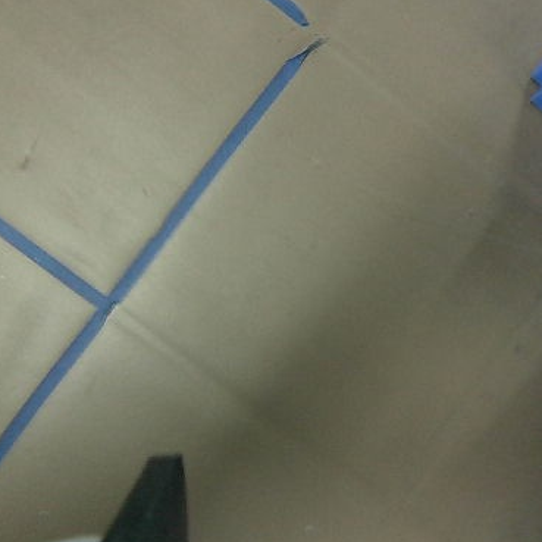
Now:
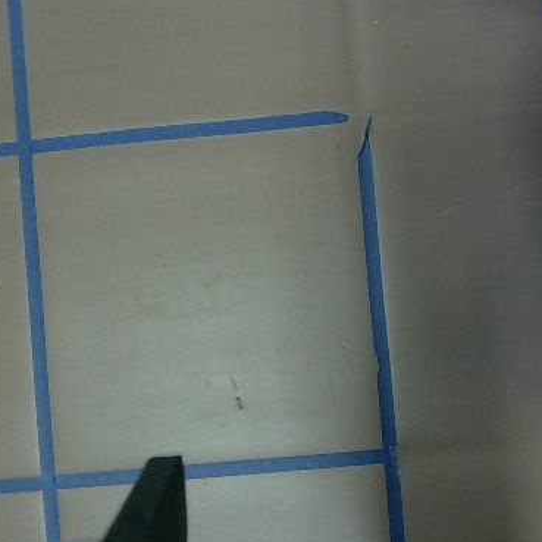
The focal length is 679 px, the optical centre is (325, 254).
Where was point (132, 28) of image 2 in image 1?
out of view
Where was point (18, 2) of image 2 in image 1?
out of view
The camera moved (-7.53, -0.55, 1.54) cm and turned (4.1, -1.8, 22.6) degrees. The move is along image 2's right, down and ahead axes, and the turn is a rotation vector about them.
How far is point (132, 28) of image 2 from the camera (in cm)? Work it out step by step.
Same point in image 1: out of view, so can't triangulate
Depth ≈ 47.9 cm
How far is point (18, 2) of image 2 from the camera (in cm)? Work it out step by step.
Same point in image 1: out of view, so can't triangulate
Depth ≈ 48.3 cm
